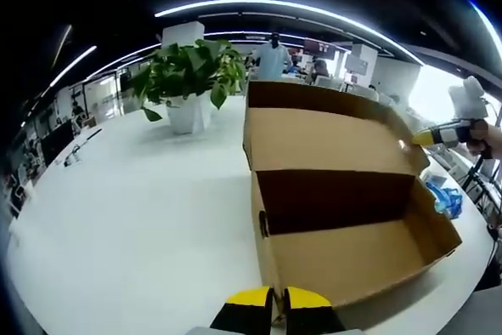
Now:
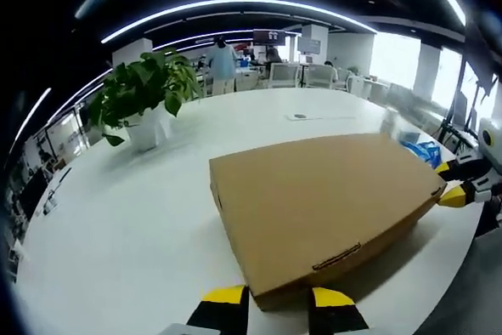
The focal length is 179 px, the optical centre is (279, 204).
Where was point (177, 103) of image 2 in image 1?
[222, 96]
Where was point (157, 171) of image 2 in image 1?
[190, 157]
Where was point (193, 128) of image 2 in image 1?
[232, 124]
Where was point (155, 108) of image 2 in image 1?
[200, 95]
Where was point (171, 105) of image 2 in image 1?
[216, 98]
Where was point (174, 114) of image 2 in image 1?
[217, 106]
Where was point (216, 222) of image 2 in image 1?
[239, 223]
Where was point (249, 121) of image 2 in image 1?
hidden
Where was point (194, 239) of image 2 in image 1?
[216, 234]
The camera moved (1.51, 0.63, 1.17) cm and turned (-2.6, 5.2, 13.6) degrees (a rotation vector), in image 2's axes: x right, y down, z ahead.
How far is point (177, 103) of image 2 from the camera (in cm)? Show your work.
In image 1: (222, 96)
Lens distortion: too large to triangulate
Estimated depth ≈ 33.0 cm
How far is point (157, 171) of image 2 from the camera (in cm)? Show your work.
In image 1: (190, 157)
Lens distortion: too large to triangulate
Estimated depth ≈ 33.2 cm
